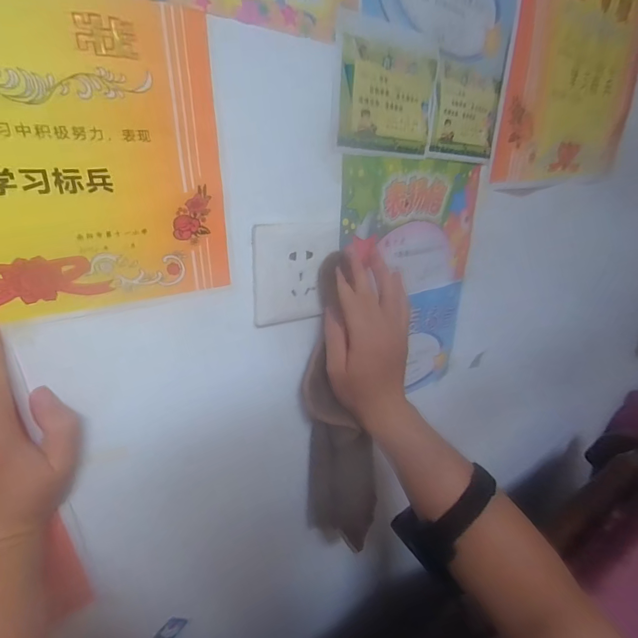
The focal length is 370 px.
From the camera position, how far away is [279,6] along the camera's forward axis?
26.2 centimetres

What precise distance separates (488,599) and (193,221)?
40.3 centimetres

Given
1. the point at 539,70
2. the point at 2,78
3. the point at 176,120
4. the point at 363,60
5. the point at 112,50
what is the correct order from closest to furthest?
the point at 2,78
the point at 112,50
the point at 176,120
the point at 363,60
the point at 539,70

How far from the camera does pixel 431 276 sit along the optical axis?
0.45 m

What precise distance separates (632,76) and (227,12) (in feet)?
2.08

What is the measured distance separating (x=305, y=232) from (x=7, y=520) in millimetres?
280

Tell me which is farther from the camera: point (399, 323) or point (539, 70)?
point (539, 70)

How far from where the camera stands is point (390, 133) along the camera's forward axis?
0.34 meters

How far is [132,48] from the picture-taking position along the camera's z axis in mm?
223

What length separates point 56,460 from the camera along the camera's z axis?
247mm

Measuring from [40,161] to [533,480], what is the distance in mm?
1363

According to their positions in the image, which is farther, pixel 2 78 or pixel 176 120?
pixel 176 120

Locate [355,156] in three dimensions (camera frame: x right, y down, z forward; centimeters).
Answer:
(3.2, -14.5, 33.2)

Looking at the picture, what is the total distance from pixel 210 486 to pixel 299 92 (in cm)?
38.9

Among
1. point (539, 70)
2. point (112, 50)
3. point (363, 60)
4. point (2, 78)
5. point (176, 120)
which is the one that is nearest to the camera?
point (2, 78)

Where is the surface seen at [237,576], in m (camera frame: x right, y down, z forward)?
(-0.105, 0.331, 0.479)

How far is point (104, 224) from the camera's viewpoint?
0.794 ft

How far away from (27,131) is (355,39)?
243 millimetres

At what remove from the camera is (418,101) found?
355 mm

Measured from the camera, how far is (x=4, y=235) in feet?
0.71

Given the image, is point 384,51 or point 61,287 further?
point 384,51

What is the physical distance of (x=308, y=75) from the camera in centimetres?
28.7

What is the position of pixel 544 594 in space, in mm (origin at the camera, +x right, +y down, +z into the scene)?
(190, 231, 312)
